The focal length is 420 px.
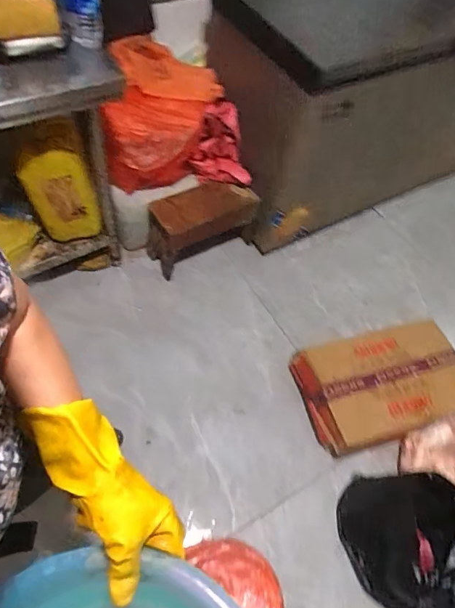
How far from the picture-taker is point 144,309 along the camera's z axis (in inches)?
69.59

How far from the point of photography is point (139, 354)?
1643 mm

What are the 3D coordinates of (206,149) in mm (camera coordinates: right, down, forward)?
(-90, -654, 1820)

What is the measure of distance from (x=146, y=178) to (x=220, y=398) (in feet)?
3.168

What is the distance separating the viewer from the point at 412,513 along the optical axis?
1.244m

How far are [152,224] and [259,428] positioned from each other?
3.080ft

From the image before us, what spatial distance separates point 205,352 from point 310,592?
2.860 ft

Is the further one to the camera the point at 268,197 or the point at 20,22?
the point at 268,197

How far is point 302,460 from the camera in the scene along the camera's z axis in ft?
4.739

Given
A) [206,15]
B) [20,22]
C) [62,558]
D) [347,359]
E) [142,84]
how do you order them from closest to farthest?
[62,558] < [20,22] < [347,359] < [142,84] < [206,15]

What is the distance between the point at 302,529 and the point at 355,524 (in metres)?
0.167

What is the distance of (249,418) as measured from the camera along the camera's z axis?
1.545m

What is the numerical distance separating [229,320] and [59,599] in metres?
1.312

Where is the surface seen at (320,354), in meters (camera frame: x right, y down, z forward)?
(0.341, 0.186, 1.541)

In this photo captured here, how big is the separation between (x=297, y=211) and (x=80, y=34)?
1.117 meters

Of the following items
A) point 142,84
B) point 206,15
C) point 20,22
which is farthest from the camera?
point 206,15

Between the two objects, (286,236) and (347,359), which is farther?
(286,236)

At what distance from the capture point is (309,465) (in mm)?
1431

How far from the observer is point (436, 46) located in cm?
210.6

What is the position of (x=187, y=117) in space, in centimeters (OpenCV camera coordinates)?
(-16.1, -74.8, 173.0)

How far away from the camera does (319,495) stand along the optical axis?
4.481 ft

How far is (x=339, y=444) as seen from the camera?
142.2 centimetres

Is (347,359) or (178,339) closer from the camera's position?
(347,359)
